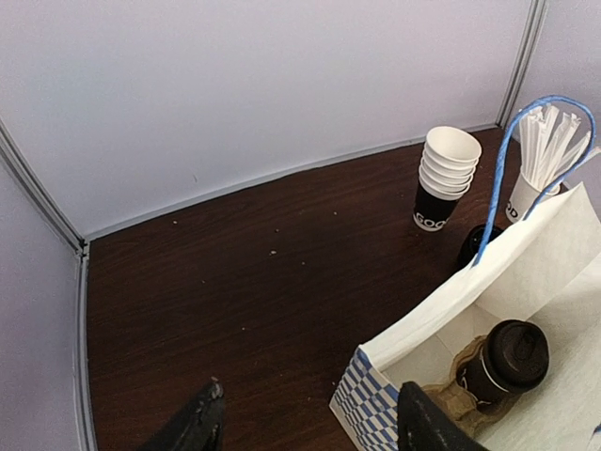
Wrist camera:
The camera's distance to the surface at (421, 197) is greater than its distance to the surface at (497, 399) by 21 centimeters.
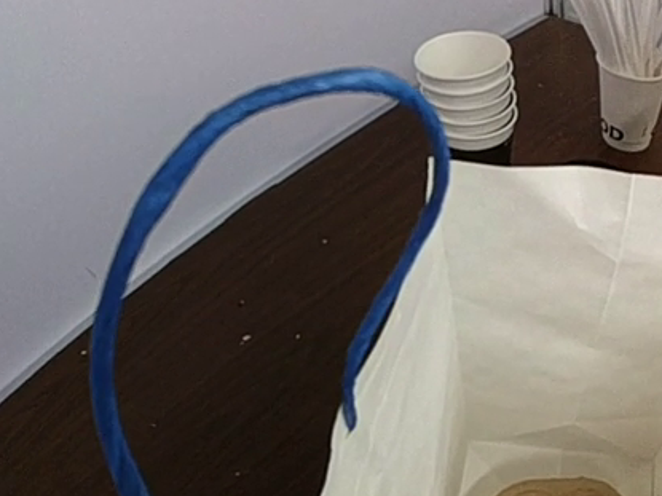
The camera's distance to the surface at (3, 173) is greater than its distance to the surface at (586, 445) by 15 centimeters.
